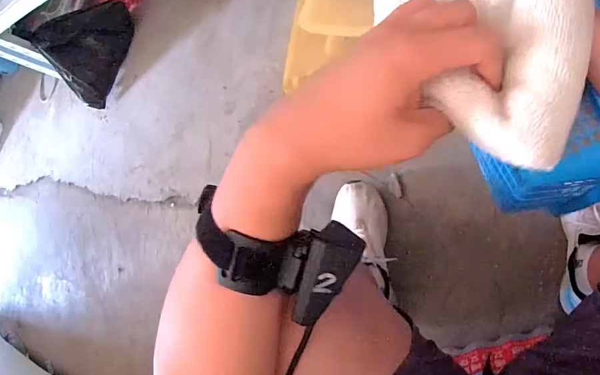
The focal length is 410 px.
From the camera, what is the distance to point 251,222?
231 mm

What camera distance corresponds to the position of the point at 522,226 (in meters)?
0.70

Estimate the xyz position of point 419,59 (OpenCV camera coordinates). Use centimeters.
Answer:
(5.8, -6.6, 19.5)

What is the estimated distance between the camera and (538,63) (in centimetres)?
18.0

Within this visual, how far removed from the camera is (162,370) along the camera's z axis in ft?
0.93

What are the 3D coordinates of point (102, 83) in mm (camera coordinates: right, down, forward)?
(-627, -316, 1125)

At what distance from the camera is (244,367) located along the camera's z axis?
0.26m

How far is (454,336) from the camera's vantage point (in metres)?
0.74

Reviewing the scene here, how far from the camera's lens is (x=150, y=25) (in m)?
1.11

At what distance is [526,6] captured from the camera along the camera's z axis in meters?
0.19

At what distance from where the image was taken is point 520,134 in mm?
182
